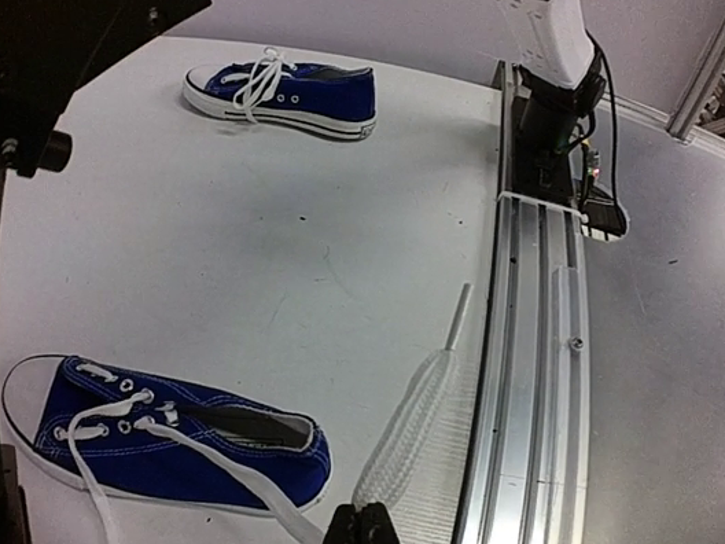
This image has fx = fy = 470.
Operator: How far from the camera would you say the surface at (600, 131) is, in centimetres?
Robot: approx. 57.7 centimetres
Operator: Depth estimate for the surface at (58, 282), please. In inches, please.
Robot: approx. 14.7 inches
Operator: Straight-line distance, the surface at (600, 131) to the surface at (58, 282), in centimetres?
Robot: approx. 68.1 centimetres
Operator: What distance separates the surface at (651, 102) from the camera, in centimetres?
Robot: approx. 61.3 centimetres
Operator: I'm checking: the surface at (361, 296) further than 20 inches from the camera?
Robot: no
